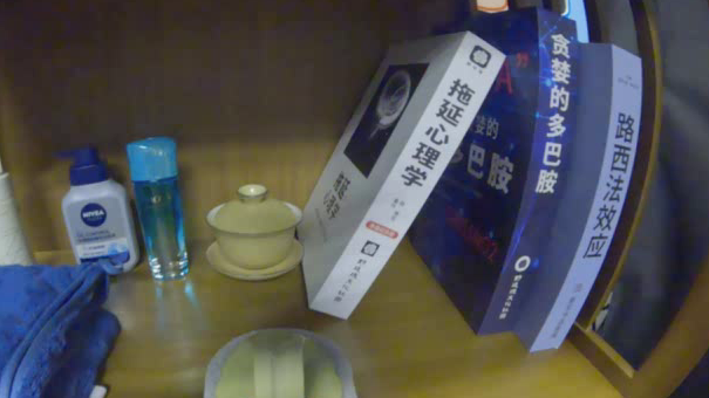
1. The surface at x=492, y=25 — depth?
24.0 centimetres.
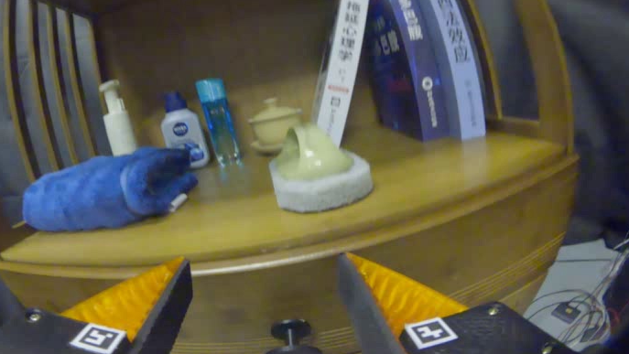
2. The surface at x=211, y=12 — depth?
42.1 centimetres.
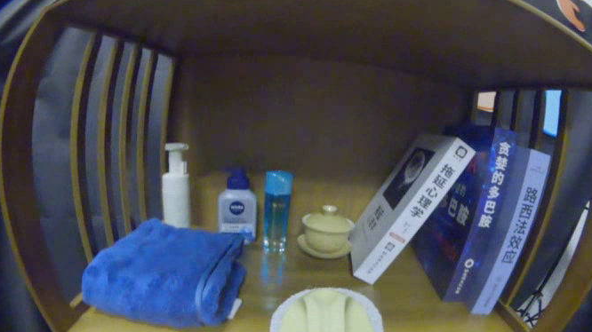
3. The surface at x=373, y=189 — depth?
51.1 centimetres.
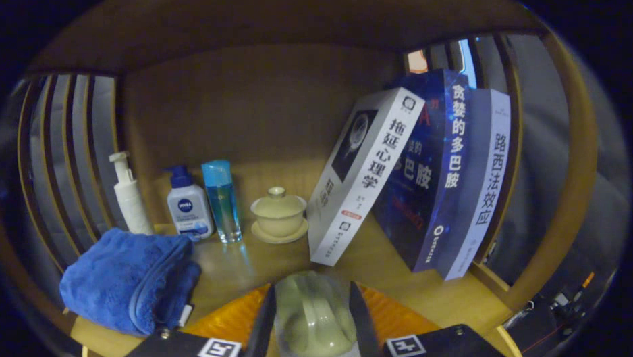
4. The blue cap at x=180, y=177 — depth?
28.7 centimetres.
